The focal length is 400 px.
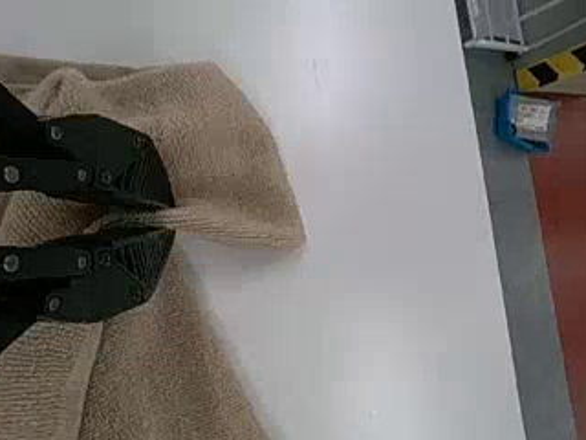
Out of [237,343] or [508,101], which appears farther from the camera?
[508,101]

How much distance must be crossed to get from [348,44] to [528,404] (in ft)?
6.297

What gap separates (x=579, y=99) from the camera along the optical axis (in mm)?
2186

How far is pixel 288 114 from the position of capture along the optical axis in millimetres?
275

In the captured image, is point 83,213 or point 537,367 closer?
point 83,213

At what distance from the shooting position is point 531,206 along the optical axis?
1.829m

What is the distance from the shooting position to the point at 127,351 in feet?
0.690

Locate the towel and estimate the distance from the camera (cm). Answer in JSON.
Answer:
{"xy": [220, 138], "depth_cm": 23.3}

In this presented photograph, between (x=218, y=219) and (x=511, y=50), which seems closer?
(x=218, y=219)

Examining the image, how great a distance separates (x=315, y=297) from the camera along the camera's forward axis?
27.4 centimetres

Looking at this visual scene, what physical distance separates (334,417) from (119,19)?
285 mm

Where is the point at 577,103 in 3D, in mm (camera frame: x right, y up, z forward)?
(1621, 663, 2175)

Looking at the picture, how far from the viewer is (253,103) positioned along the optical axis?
263 millimetres

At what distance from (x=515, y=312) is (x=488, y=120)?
2.801 feet

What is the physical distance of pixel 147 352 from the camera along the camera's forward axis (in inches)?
8.51

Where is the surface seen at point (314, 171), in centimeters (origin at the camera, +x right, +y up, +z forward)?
(1.5, 3.4, 28.1)

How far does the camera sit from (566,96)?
2117 millimetres

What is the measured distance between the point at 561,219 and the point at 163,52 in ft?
7.369
